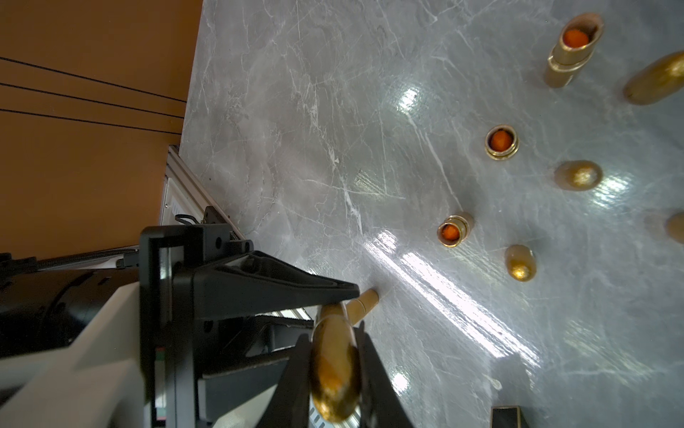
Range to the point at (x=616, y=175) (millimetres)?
156mm

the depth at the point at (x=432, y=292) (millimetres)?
233mm

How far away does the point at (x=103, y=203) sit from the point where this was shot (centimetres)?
52.3cm

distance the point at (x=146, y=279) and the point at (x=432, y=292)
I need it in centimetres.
22.4cm

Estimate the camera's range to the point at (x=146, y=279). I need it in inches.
4.3in

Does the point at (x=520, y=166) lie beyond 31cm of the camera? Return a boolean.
False

